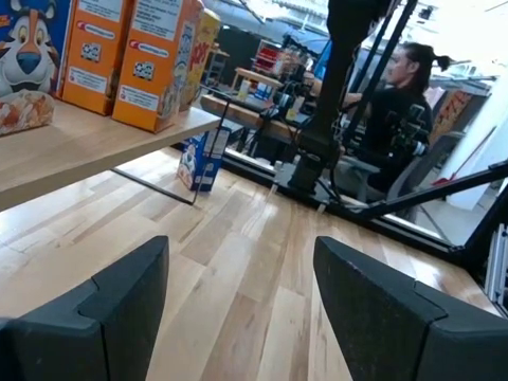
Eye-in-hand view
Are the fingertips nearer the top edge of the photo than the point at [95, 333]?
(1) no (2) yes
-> (2) yes
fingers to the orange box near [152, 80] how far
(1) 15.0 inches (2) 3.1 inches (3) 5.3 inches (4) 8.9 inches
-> (4) 8.9 inches
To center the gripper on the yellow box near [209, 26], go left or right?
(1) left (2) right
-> (1) left
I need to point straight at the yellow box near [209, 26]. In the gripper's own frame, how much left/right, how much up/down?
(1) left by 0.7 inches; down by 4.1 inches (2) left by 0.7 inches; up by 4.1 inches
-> (2) left by 0.7 inches; up by 4.1 inches
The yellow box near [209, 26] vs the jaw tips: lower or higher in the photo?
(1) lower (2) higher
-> (2) higher
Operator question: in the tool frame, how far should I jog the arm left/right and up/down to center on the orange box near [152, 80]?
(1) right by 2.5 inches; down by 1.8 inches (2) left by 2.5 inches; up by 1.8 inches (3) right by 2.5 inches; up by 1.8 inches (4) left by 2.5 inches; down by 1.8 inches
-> (2) left by 2.5 inches; up by 1.8 inches
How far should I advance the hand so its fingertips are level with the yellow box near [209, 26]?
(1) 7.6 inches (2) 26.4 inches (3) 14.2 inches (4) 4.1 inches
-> (3) 14.2 inches
